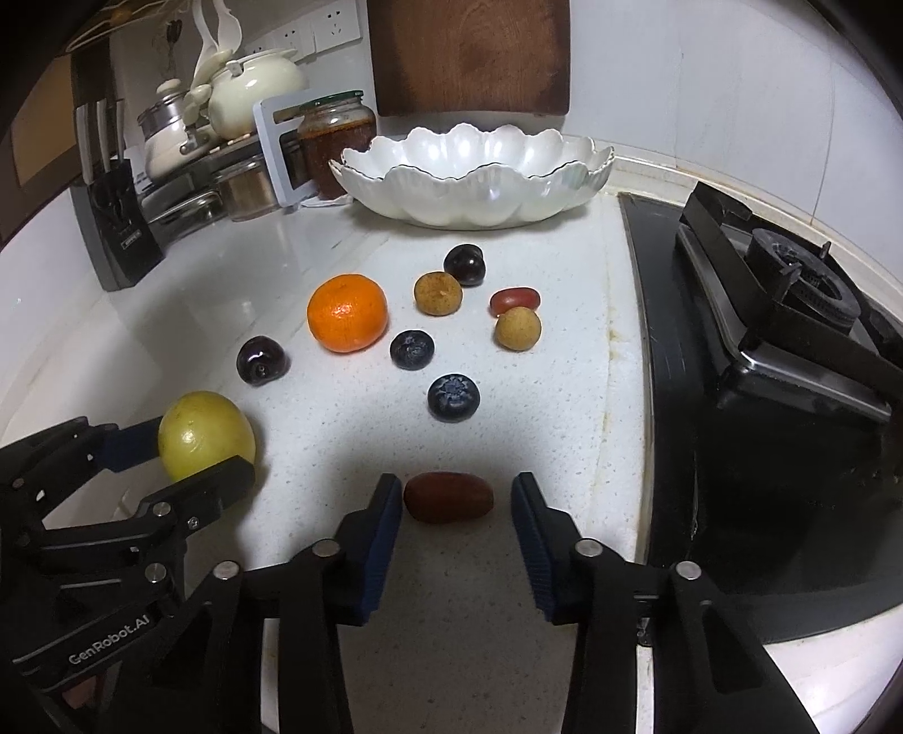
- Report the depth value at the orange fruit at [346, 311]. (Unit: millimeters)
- 167 millimeters
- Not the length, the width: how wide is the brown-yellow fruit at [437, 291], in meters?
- 0.027 meters
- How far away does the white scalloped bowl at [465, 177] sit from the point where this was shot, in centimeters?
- 20.2 centimeters
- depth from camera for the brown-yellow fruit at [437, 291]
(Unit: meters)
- 0.189 meters
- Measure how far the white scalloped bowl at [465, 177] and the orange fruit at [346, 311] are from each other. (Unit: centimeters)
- 12.5 centimeters
